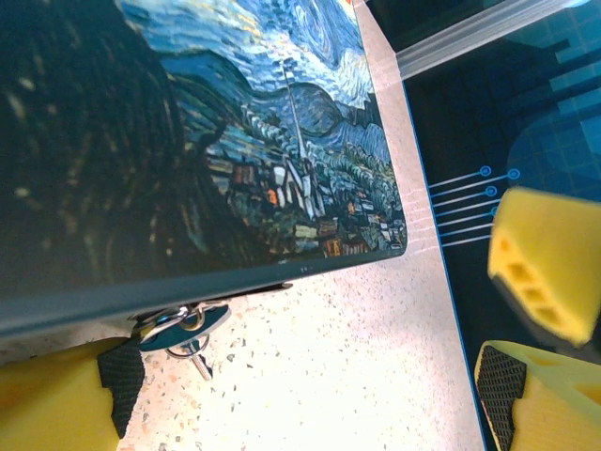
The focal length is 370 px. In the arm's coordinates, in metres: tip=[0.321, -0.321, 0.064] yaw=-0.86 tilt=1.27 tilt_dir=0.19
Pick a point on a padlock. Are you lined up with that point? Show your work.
Padlock: at (183, 324)
Where the gripper would land, going straight down: (160, 371)
Offset right in the picture ≈ -0.003 m
Offset up in the picture ≈ 0.013 m
Picture right, in the arm's axes = (cos(yaw), sin(yaw)) = (cos(-0.86), sin(-0.86)) = (0.652, -0.758)
Picture up, in the arm's axes = (-sin(yaw), cos(yaw)) = (0.758, 0.652)
Move = offset right · picture right + offset up · picture up = -0.003 · (0.652, -0.758) + 0.013 · (0.758, 0.652) = (0.008, 0.011) m
New position = tip + move = (0.321, -0.321) + (0.008, 0.011) = (0.329, -0.310) m
Distance to move = √(0.008² + 0.011²) = 0.014 m
Lined up (within 0.02 m)? 0.014 < 0.02, so yes
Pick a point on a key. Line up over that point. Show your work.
Key: at (195, 359)
Where the gripper would land, going straight down: (160, 371)
Offset right in the picture ≈ 0.014 m
Offset up in the picture ≈ 0.006 m
Picture right, in the arm's axes = (cos(yaw), sin(yaw)) = (cos(-0.86), sin(-0.86)) = (0.652, -0.758)
Picture up, in the arm's axes = (-sin(yaw), cos(yaw)) = (0.758, 0.652)
Move = offset right · picture right + offset up · picture up = 0.014 · (0.652, -0.758) + 0.006 · (0.758, 0.652) = (0.014, -0.007) m
New position = tip + move = (0.321, -0.321) + (0.014, -0.007) = (0.335, -0.328) m
Distance to move = √(0.014² + (-0.007)²) = 0.016 m
Lined up before the move (within 0.02 m)? 0.016 < 0.02, so yes
